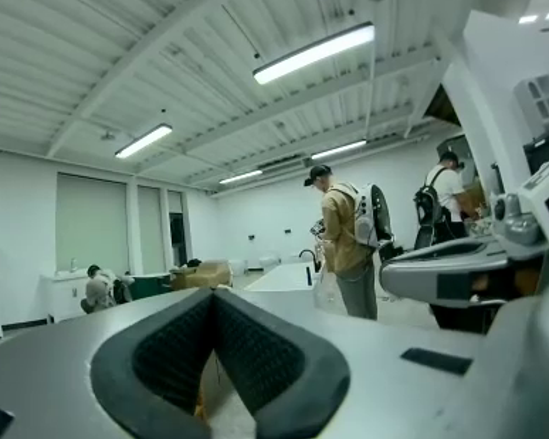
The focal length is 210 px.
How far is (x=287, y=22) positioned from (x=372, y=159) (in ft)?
14.104

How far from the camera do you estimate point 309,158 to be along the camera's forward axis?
5.124m

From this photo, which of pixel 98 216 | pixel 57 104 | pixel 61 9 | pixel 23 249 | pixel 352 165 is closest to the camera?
pixel 61 9

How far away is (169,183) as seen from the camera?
4754mm

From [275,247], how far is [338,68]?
439.8 cm

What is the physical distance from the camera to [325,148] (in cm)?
473.2

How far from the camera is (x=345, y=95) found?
2898mm

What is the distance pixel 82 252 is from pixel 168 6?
3668 mm

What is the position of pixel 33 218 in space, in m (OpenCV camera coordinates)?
(-3.343, 0.128, 1.837)

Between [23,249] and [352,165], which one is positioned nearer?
[23,249]

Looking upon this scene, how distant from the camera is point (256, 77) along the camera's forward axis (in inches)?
66.20

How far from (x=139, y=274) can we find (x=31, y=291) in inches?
79.15

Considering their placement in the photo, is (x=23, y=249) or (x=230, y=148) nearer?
(x=23, y=249)

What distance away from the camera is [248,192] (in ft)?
19.339

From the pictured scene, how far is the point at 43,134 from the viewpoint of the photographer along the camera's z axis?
166.2cm

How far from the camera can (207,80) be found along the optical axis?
75.46 inches

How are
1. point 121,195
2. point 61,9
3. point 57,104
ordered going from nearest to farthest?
point 61,9 < point 57,104 < point 121,195

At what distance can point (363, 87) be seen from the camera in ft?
9.002

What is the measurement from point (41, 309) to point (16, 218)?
4.541ft

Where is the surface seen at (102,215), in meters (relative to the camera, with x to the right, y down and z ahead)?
(-3.050, 0.015, 3.074)

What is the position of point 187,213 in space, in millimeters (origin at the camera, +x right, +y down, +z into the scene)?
(-2156, -109, 5129)

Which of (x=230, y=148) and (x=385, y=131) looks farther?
(x=385, y=131)

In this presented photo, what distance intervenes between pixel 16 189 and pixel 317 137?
520.1 centimetres
